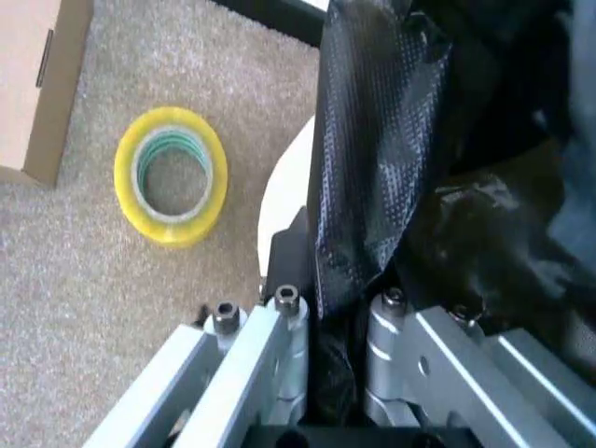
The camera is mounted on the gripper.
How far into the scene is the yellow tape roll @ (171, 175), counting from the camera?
That's 0.389 m.
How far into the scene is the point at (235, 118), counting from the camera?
That's 0.428 m.
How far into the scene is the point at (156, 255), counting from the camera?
That's 0.370 m.
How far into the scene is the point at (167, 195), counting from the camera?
That's 0.384 m.
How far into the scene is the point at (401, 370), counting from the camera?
That's 0.090 m.
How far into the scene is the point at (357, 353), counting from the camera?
That's 0.100 m.
